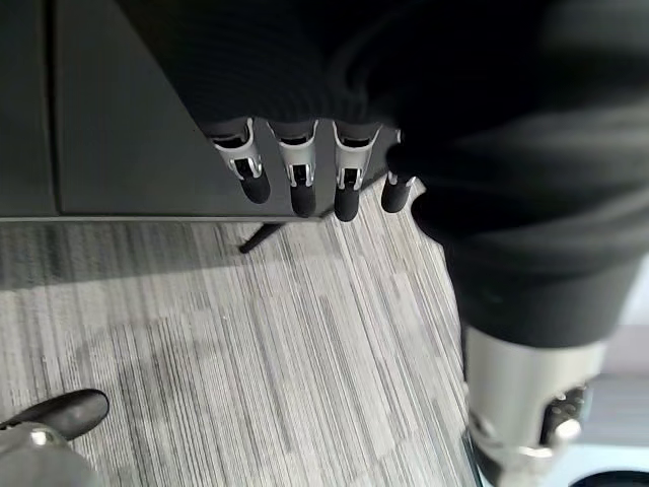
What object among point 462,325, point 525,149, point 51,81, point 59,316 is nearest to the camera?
point 525,149

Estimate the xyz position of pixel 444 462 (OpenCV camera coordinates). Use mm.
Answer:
(317, 561, 905)

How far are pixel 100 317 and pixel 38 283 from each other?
0.098 meters

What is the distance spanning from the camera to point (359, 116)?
0.072 metres

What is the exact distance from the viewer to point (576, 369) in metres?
0.065

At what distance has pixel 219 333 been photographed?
24.82 inches

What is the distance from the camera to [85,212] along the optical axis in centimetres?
32.1

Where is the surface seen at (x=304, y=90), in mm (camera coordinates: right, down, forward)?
(-6, -37, 68)

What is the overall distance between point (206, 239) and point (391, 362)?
1.947 feet

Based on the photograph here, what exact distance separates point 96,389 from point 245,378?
0.240 metres

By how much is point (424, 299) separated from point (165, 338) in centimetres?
81.3

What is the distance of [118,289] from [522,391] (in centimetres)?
62.7

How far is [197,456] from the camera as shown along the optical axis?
543mm

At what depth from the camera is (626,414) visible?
0.868 metres

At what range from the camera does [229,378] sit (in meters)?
0.616

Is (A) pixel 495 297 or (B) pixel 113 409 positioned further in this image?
(B) pixel 113 409

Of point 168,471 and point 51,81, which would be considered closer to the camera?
point 51,81

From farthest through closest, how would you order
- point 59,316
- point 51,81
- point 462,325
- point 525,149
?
1. point 59,316
2. point 51,81
3. point 462,325
4. point 525,149

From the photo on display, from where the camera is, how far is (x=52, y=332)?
0.479 m

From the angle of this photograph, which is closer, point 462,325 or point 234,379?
point 462,325

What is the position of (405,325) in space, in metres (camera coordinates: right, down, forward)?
(0.228, 0.195, 0.995)

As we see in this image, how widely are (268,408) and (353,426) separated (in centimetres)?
23.0

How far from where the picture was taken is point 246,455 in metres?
0.592
